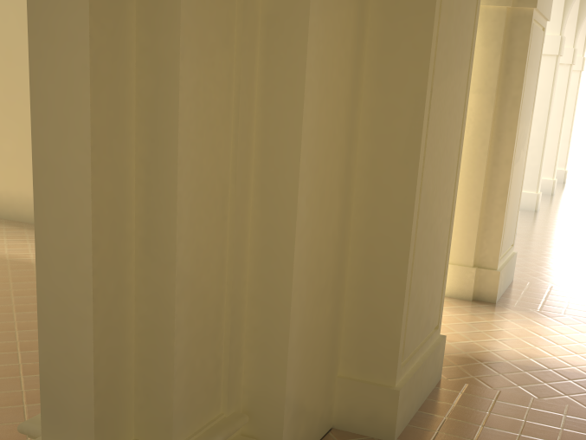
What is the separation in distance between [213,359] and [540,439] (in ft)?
9.23

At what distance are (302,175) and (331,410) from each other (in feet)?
6.62

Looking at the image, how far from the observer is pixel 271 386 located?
4.78m

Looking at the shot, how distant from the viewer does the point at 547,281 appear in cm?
1097

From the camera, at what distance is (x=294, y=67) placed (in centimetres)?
443

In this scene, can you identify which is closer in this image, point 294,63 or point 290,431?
point 294,63

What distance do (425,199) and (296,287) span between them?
54.4 inches

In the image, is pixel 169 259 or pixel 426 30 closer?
pixel 169 259

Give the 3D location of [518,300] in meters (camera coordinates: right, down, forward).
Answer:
(2.97, 1.05, 9.79)

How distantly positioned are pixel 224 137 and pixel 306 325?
4.48ft

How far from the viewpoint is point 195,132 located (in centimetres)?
405

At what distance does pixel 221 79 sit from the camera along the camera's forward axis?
13.9 ft

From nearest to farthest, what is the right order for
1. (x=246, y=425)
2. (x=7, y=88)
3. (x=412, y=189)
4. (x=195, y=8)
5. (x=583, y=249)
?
1. (x=195, y=8)
2. (x=246, y=425)
3. (x=412, y=189)
4. (x=7, y=88)
5. (x=583, y=249)

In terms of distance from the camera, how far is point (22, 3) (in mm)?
12021

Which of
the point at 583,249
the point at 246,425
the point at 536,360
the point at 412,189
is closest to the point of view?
the point at 246,425

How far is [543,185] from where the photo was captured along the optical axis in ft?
70.5

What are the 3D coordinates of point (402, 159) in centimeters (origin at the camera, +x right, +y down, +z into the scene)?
(75, -41, 526)

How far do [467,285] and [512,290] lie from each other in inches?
41.4

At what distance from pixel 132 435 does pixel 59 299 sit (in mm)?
935

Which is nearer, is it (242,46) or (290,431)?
(242,46)

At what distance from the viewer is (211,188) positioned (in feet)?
14.0

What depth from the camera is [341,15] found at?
15.7ft

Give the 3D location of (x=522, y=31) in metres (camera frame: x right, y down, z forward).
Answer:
(2.71, -2.21, 9.09)
